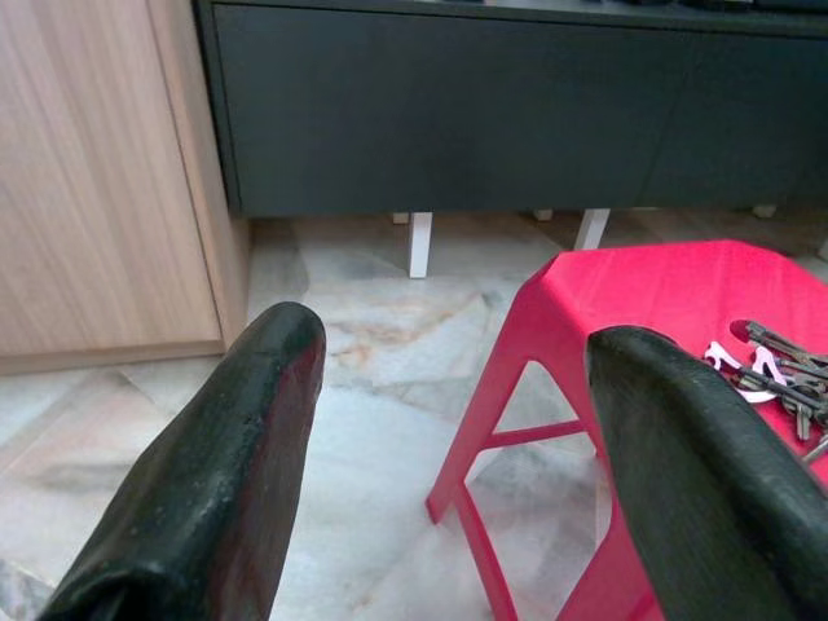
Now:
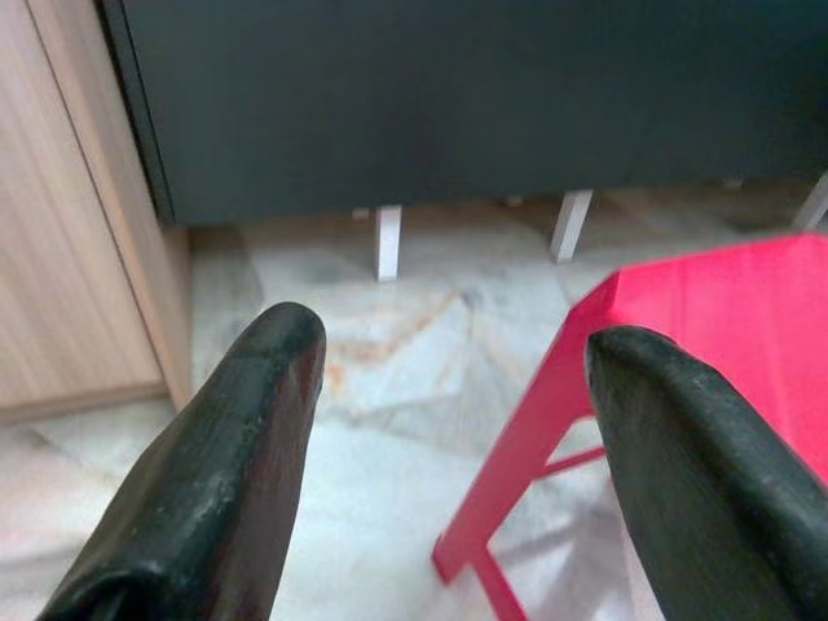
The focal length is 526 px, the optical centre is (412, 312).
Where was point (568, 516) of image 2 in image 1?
[551, 484]
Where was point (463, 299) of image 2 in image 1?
[484, 299]
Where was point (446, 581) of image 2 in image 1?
[435, 520]
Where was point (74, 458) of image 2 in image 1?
[147, 397]
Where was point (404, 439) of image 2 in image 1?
[415, 408]
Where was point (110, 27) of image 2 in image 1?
[206, 59]
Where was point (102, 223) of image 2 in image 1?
[188, 206]
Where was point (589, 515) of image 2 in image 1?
[570, 485]
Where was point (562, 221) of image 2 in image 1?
[581, 236]
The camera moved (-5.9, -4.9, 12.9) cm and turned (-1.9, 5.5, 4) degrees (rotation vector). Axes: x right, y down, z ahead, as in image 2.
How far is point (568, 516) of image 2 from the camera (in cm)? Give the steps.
Match in image 1: (551, 484)
Lens distortion: small
Without the rotation = (551, 484) rotated by (1.9, -5.5, -4) degrees = (508, 453)
Parallax in y = 453 − 516 = -63 px
Pixels from centre = 453 − 312 = 141 px
Depth = (focal length × move down − pixels from centre × move ahead) ÷ parallax = (526 × (-4.9) − 141 × 12.9) ÷ (-63) = (-2577.4 − 1818.9) ÷ (-63) = -4396.3 ÷ (-63) = 69.8 cm
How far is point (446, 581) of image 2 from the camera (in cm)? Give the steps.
Match in image 1: (435, 520)
Lens distortion: small
Without the rotation = (435, 520) rotated by (1.9, -5.5, -4) degrees = (398, 500)
Parallax in y = 500 − 581 = -81 px
Pixels from centre = 500 − 312 = 188 px
Depth = (focal length × move down − pixels from centre × move ahead) ÷ parallax = (526 × (-4.9) − 188 × 12.9) ÷ (-81) = (-2577.4 − 2425.2) ÷ (-81) = -5002.6 ÷ (-81) = 61.8 cm
